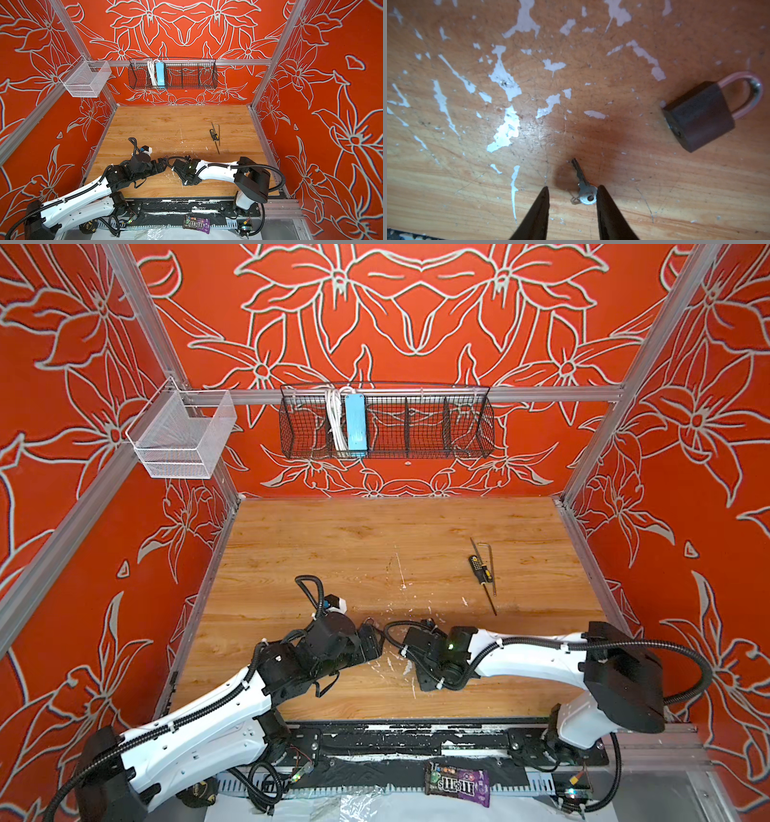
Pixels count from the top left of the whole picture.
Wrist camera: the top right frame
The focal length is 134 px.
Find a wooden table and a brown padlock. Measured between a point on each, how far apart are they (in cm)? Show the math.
Wooden table: pixel (448, 187), depth: about 11.2 cm
Brown padlock: pixel (699, 118), depth: about 7.9 cm
Gap in the image plane: about 18.6 cm
Depth gap = 11.2 - 7.9 = 3.3 cm
Straight-line distance = sqrt(gap in the image plane^2 + depth gap^2) = sqrt(18.6^2 + 3.3^2) = 18.9 cm
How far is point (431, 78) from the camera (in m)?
0.09
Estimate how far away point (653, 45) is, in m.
0.08
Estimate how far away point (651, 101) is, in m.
0.09
